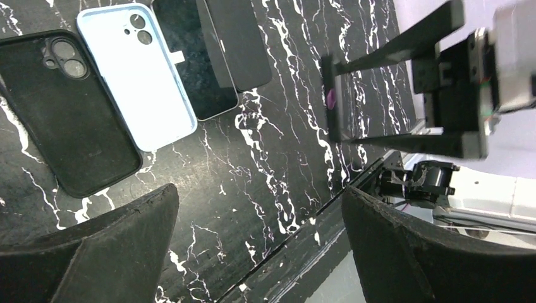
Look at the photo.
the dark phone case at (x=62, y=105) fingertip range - 22.4cm
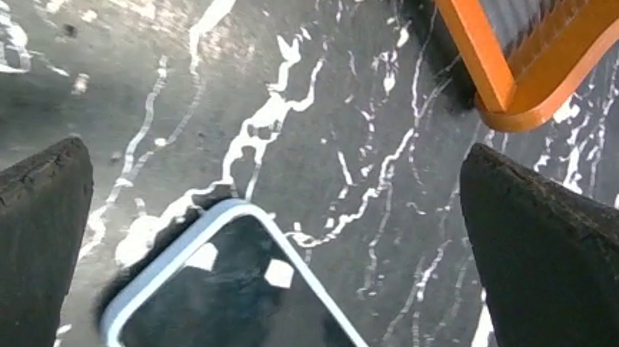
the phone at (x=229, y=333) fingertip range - 12.8cm
